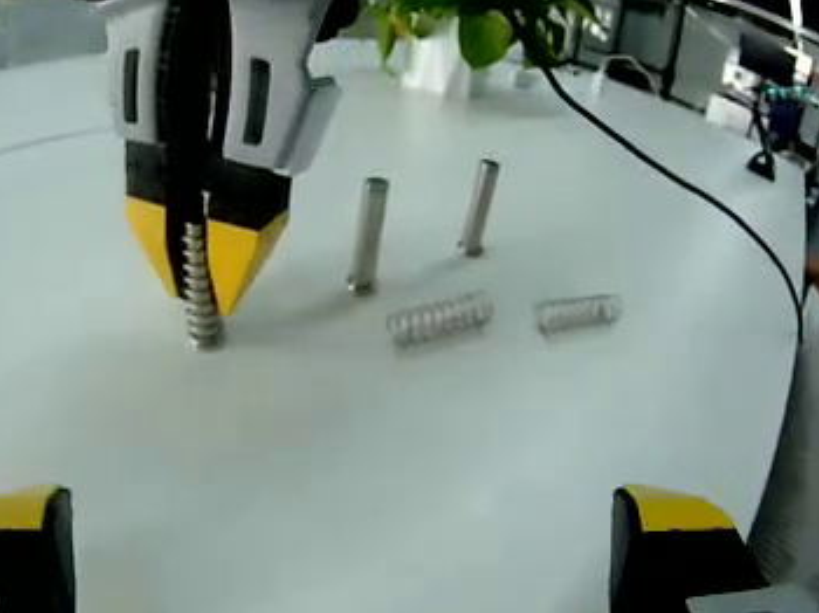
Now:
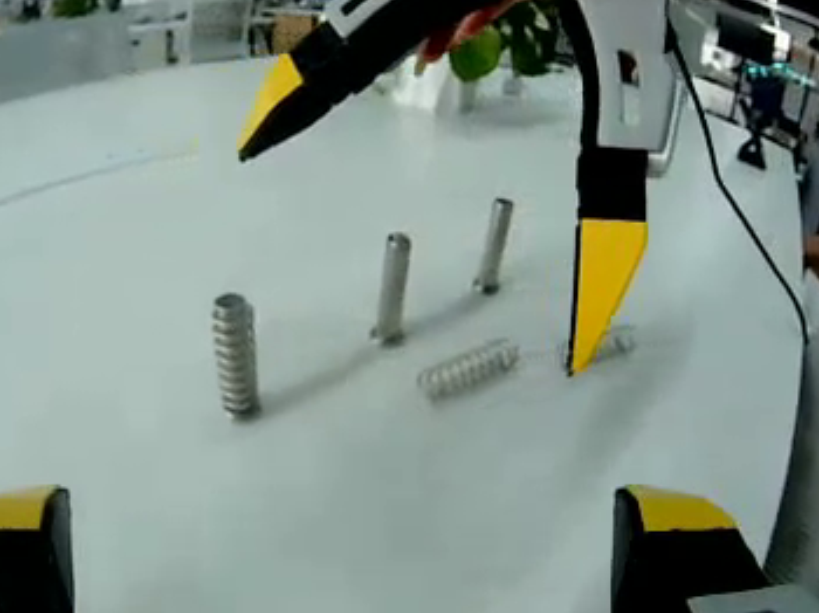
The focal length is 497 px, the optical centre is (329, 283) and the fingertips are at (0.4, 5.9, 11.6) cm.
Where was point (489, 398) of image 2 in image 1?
[462, 351]
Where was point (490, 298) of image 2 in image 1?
[473, 260]
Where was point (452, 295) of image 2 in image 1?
[435, 256]
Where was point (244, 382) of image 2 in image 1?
[212, 309]
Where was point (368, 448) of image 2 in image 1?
[331, 385]
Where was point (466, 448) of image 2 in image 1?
[438, 398]
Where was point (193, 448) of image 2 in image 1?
[168, 388]
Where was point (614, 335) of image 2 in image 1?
[597, 304]
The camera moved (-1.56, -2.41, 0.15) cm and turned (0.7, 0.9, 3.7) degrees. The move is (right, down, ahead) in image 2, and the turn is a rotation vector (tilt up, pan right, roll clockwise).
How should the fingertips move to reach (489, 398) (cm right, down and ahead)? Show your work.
In image 1: (462, 351)
Lens distortion: too large to triangulate
Depth by eye: about 21.9 cm
Right of the camera: about 7.5 cm
Down from the camera: about 5.4 cm
From the fingertips = (right, down, depth) - fingertips = (7.5, 5.4, 21.9) - (0.4, 5.9, 11.6) = (7.1, -0.5, 10.3) cm
Is that point where the fingertips would close? no
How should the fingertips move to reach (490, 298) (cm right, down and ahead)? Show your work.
In image 1: (473, 260)
Lens distortion: small
With the camera's turn undone = (473, 260) rotated by (-0.7, -0.9, -3.7) degrees = (463, 257)
Parallax in y = 257 - 298 = -41 px
Pixels from centre = 257 - 283 = -26 px
Depth = (focal length * move down - pixels from centre * move ahead) / parallax = (497 * (-2.41) - (-26) * 0.15) / (-41) = (-1197.77 - (-3.9)) / (-41) = -1193.87 / (-41) = 29.1 cm
Right of the camera: about 9.8 cm
Down from the camera: about 0.9 cm
From the fingertips = (right, down, depth) - fingertips = (9.8, 0.9, 29.1) - (0.4, 5.9, 11.6) = (9.4, -5.0, 17.5) cm
Is that point where the fingertips would close? no
